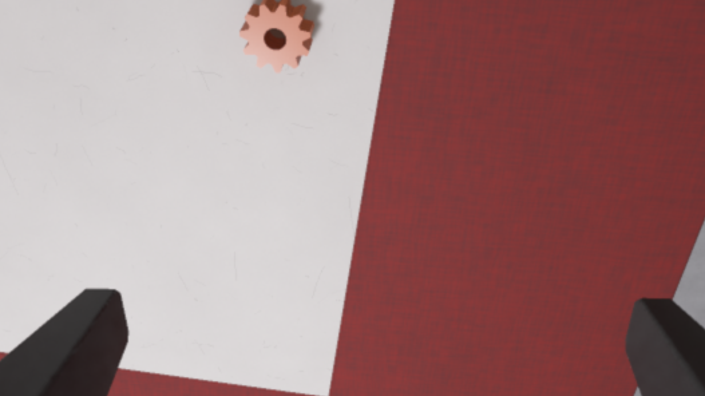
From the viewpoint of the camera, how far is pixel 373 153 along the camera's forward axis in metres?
0.33

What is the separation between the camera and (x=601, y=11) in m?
0.28

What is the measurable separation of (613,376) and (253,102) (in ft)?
0.84

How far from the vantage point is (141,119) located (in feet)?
1.06

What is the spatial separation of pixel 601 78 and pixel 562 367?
17.8 centimetres

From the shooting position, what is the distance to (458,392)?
41.3 cm

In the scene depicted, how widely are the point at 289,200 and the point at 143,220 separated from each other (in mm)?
77

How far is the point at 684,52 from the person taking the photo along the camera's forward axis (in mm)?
287

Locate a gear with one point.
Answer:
[270, 43]

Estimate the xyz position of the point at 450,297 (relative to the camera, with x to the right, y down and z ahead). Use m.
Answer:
(0.052, 0.053, 0.372)

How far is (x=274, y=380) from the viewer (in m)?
0.42

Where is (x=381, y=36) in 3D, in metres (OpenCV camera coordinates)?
(0.012, -0.068, 0.292)

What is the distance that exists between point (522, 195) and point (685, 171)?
0.07 meters

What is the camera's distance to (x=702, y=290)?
1411 mm

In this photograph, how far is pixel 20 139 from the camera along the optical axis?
1.096 feet
